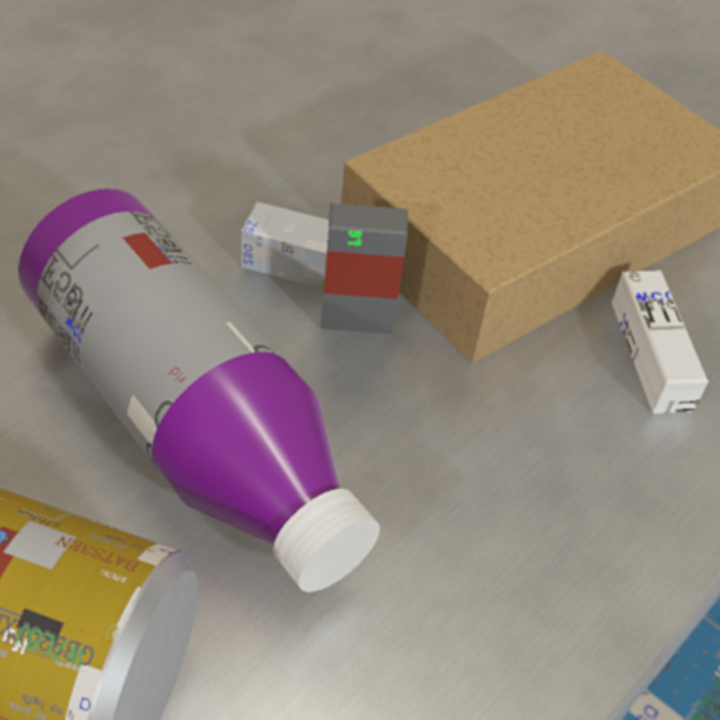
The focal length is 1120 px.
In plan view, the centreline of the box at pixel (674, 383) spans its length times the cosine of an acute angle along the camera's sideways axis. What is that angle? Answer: 83°
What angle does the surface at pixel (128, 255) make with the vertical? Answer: 89°
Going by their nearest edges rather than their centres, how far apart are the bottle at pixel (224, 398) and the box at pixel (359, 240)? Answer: 3.7cm
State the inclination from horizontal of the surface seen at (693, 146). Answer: 0°
